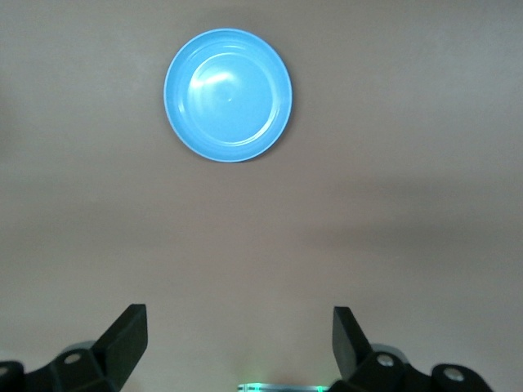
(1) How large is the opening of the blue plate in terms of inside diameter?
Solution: approx. 18.8 cm
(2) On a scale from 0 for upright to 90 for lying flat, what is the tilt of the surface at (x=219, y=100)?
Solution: approx. 89°
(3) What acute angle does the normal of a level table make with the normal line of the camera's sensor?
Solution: approx. 15°
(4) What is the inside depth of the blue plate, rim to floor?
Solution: approx. 1.4 cm
